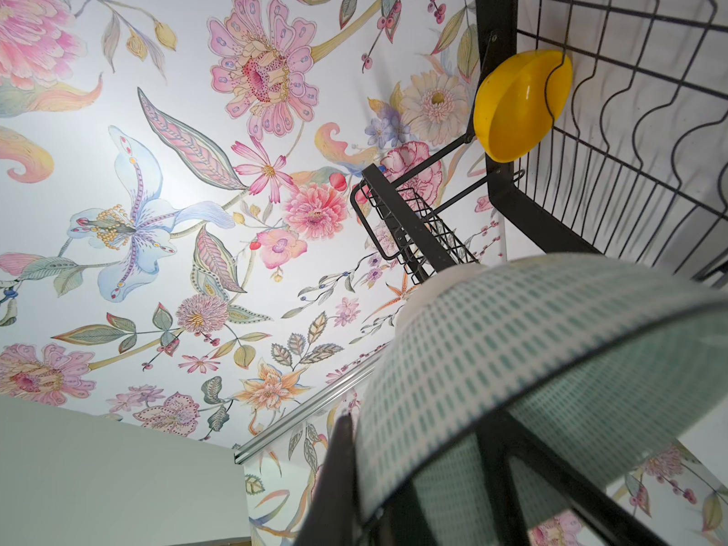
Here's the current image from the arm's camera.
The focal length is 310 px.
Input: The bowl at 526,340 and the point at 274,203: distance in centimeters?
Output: roughly 49.3 cm
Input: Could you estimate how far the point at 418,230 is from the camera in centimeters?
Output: roughly 27.8 cm
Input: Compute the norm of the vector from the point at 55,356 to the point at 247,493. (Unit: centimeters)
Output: roughly 61.9 cm
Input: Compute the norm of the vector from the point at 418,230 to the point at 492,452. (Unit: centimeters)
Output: roughly 18.4 cm
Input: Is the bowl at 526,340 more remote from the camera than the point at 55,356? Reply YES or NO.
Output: NO
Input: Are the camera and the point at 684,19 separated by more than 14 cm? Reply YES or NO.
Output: YES
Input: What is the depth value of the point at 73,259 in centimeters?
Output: roughly 43.0 cm
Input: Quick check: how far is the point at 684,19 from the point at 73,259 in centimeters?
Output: roughly 69.0 cm
